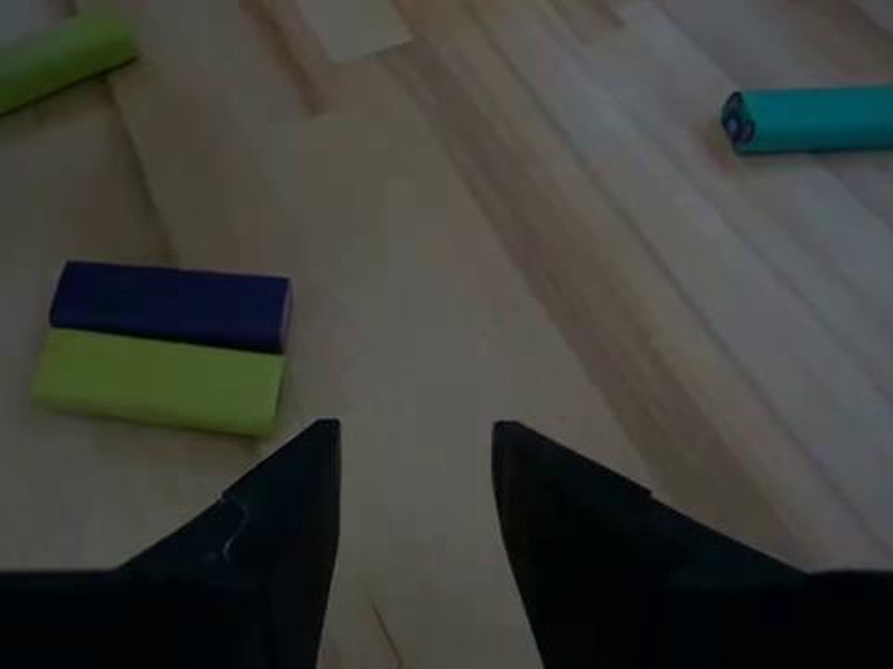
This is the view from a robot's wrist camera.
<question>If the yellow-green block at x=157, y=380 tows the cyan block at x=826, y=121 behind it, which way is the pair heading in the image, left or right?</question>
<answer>Left.</answer>
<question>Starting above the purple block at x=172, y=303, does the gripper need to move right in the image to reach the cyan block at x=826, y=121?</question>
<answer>Yes.</answer>
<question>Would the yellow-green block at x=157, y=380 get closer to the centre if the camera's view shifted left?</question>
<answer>Yes.</answer>
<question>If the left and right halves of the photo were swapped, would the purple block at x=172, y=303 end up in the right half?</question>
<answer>Yes.</answer>
